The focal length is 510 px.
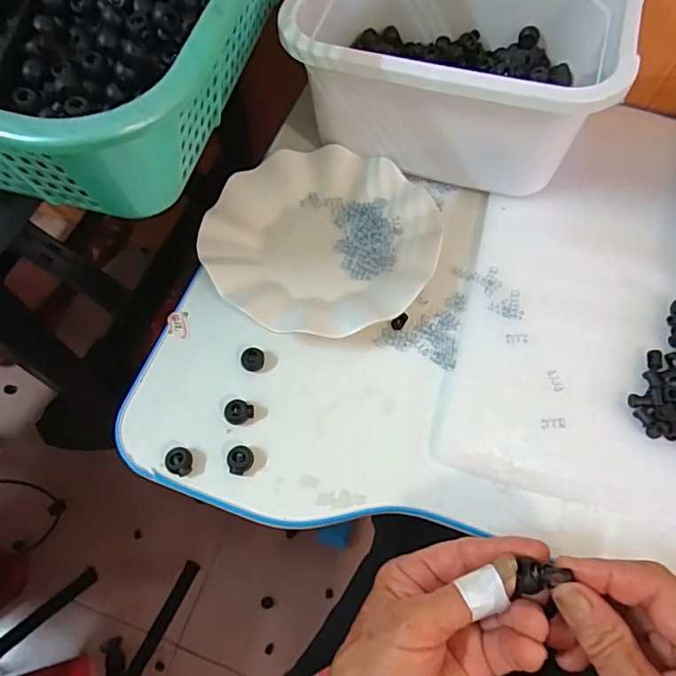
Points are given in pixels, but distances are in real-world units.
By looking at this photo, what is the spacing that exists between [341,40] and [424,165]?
0.551 feet

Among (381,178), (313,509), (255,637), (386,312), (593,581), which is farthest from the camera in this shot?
(255,637)

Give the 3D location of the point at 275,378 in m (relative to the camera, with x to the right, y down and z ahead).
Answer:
(-0.047, 0.030, 0.385)

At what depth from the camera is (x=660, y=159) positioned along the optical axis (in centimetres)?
47.0

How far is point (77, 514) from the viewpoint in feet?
3.084

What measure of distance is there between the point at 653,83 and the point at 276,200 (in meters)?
0.378

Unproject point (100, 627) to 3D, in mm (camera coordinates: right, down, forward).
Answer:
(-411, 502, 891)

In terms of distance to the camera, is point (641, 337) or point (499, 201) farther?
point (499, 201)

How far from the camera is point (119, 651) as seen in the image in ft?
2.838

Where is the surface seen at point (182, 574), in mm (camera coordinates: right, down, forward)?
(-279, 423, 920)

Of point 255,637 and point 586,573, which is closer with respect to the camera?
point 586,573

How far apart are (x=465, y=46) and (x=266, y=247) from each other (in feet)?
0.882

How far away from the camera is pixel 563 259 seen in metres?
0.423

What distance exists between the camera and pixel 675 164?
469mm

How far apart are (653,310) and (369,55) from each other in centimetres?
28.8

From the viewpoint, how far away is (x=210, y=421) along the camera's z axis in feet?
1.209

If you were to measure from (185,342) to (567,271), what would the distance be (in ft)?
1.018

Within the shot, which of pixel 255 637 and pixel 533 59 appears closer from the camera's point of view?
pixel 533 59

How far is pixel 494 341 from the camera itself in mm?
387

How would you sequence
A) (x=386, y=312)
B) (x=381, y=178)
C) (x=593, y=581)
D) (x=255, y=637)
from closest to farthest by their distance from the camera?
(x=593, y=581), (x=386, y=312), (x=381, y=178), (x=255, y=637)

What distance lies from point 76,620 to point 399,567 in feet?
2.779

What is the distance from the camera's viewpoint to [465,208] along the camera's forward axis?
0.456 m

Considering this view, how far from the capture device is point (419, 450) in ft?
1.188
